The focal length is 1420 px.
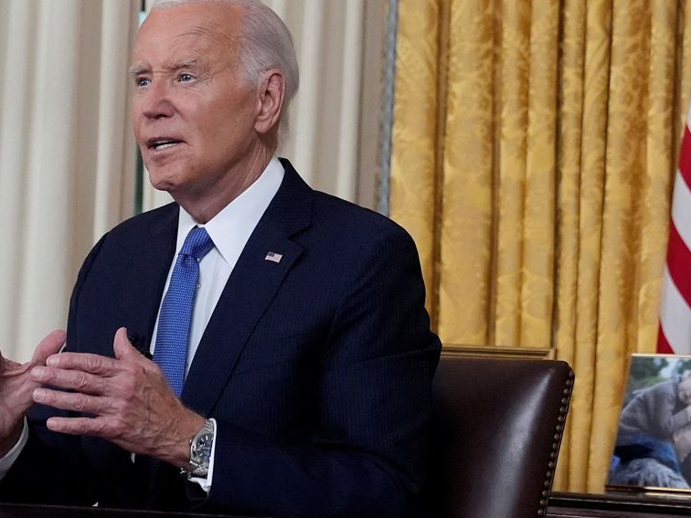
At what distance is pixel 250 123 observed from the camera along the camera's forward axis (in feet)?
8.28

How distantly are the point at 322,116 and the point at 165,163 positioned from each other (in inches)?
74.9

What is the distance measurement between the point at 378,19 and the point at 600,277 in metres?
1.10

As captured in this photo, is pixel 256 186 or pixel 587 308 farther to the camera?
pixel 587 308

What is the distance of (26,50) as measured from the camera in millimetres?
3870

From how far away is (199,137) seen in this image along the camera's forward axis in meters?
2.48

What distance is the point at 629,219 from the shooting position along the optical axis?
12.9ft

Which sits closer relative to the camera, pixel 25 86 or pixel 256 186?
pixel 256 186

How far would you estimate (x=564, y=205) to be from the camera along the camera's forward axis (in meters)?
4.03

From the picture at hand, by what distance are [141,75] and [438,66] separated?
5.80 feet

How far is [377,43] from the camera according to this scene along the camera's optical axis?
14.5 ft

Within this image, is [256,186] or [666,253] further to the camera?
[666,253]

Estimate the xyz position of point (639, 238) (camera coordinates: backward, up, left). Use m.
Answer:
(-3.96, 0.06, -0.83)

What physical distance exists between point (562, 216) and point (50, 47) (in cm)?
149

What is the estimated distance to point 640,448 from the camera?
349 centimetres

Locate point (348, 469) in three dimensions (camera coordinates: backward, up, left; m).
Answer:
(-2.02, -0.30, 0.00)

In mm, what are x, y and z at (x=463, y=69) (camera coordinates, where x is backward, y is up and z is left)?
(-4146, 553, -346)

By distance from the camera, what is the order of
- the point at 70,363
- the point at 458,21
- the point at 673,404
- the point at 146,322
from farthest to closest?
the point at 458,21 → the point at 673,404 → the point at 146,322 → the point at 70,363

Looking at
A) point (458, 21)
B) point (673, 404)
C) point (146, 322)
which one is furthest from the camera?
point (458, 21)

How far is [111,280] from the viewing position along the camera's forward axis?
2.54 meters

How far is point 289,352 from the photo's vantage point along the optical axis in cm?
218

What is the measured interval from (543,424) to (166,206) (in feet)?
3.08

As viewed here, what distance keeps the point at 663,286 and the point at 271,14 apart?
64.6 inches
